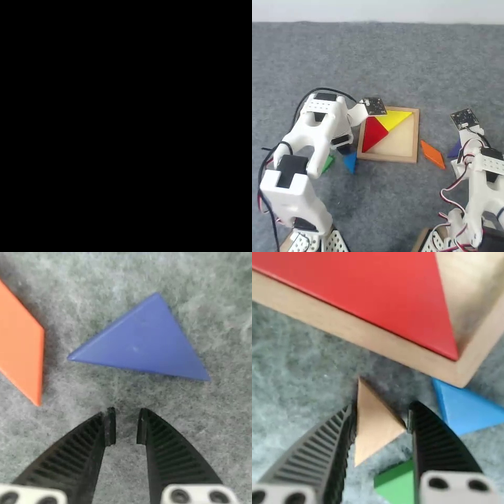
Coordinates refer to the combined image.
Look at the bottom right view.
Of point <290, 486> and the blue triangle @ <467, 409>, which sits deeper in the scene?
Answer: the blue triangle @ <467, 409>
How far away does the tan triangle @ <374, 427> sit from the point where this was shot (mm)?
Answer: 114 mm
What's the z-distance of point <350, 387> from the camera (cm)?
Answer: 11.4 cm
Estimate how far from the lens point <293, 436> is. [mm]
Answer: 125 mm
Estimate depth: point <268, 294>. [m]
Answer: 0.083 m
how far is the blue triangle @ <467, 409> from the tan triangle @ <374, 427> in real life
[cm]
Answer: 4.5 cm
